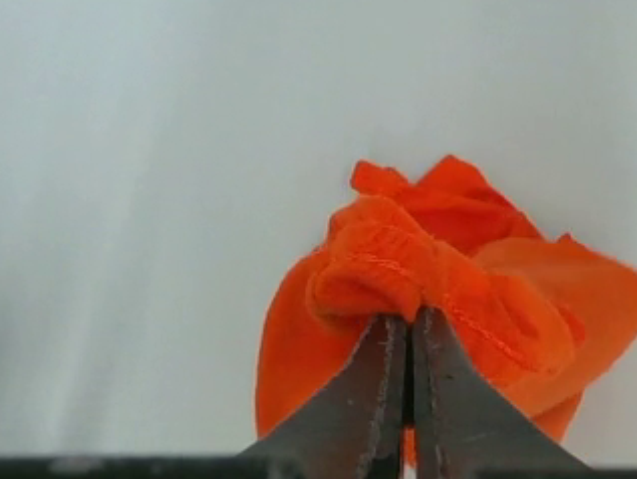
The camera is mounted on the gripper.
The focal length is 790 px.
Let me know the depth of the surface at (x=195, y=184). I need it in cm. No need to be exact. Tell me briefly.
The estimated depth of the surface at (x=195, y=184) from the camera is 60 cm.
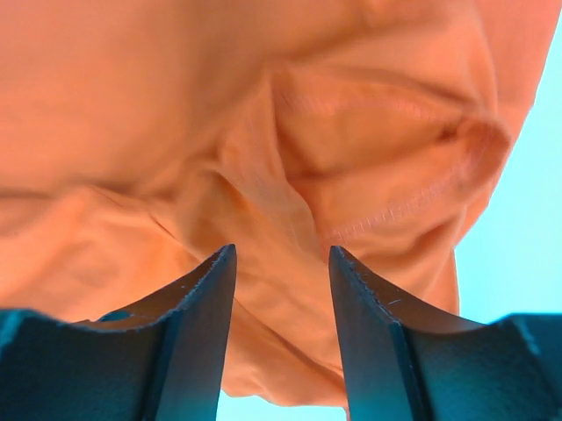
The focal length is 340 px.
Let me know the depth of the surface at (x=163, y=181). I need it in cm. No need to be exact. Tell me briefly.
The estimated depth of the surface at (x=163, y=181) from the camera is 18 cm.
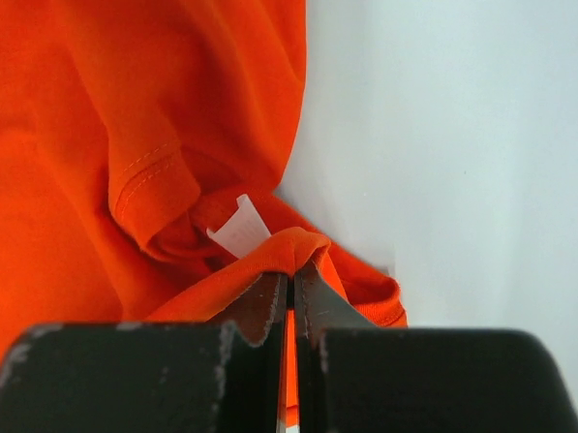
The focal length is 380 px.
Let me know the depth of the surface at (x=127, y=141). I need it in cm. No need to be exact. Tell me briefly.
The estimated depth of the surface at (x=127, y=141) from the camera is 14 cm.
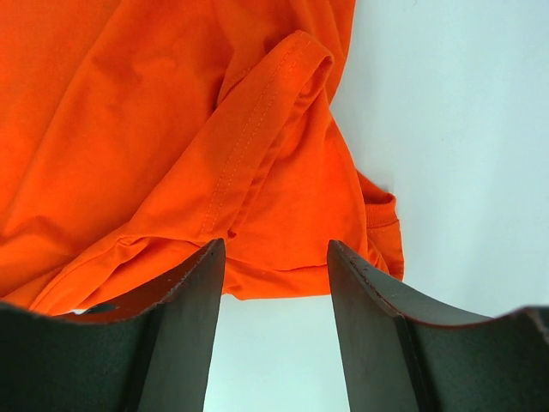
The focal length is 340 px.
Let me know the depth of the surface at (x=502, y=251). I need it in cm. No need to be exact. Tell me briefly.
The estimated depth of the surface at (x=502, y=251) from the camera is 28 cm.
